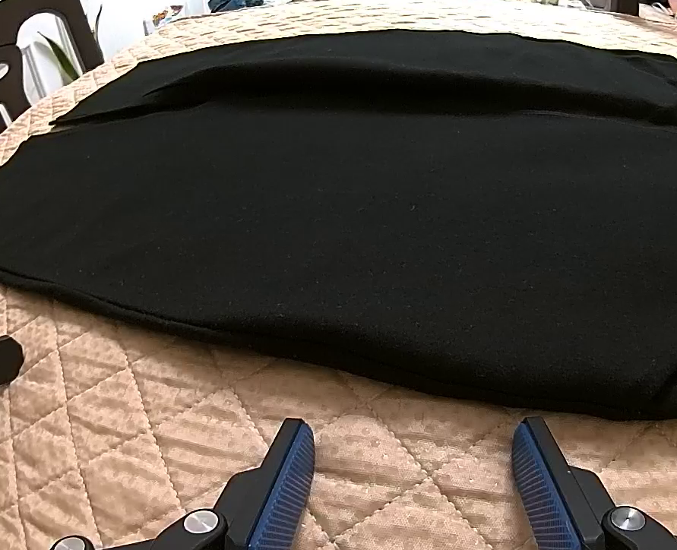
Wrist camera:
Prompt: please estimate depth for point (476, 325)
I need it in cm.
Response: Approx. 12.5 cm

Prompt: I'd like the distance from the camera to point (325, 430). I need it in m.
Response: Approx. 0.119 m

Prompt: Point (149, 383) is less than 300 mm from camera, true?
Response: Yes

